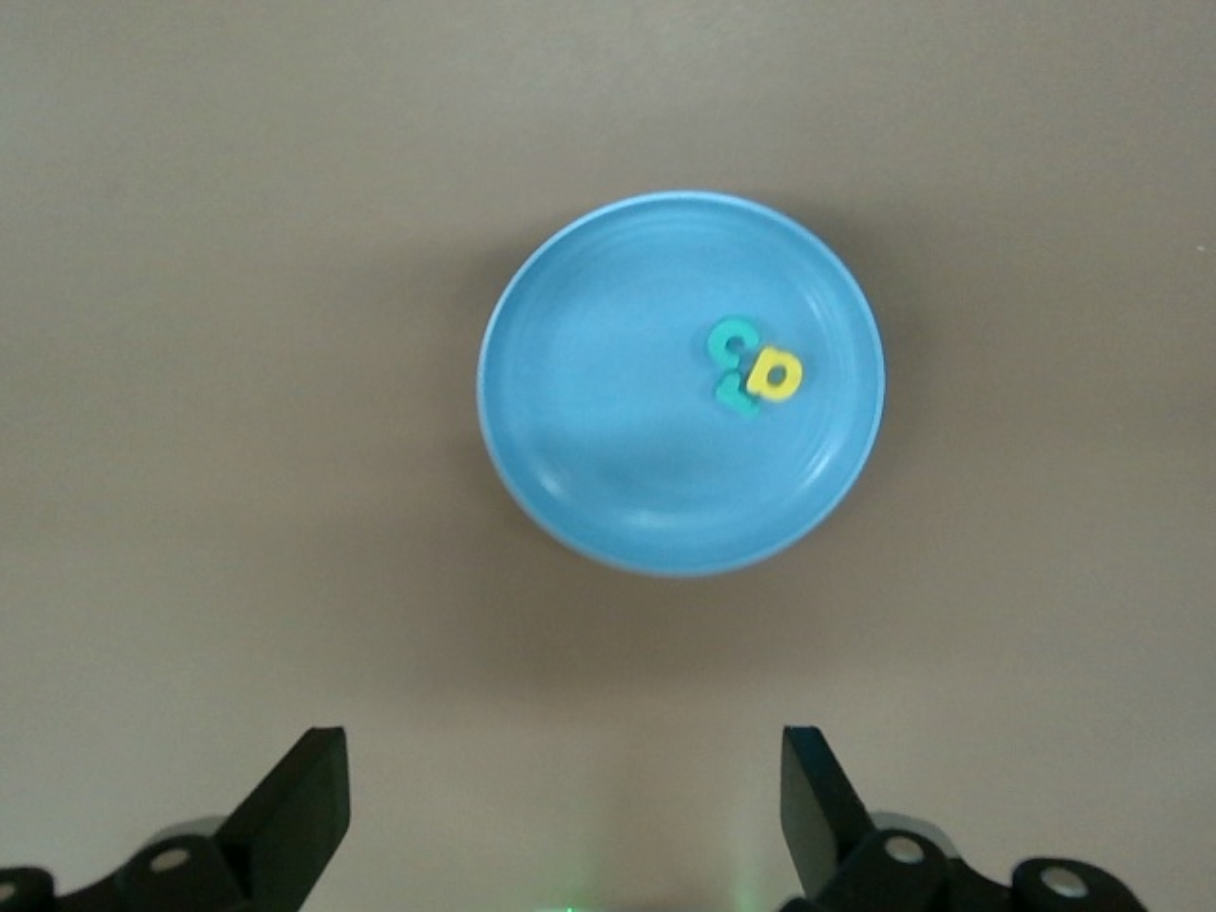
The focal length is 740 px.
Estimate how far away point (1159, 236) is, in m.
0.340
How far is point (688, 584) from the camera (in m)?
0.433
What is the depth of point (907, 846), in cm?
10.3
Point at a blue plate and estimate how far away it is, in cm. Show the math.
Location: (681, 365)
Endpoints: (479, 383), (882, 383)
Size in pixels = 882 - 479 = 403 px
Actual size ≈ 19.5 cm
Depth = focal length · actual size / size in pixels = 740 · 19.5 / 403 = 35.8 cm
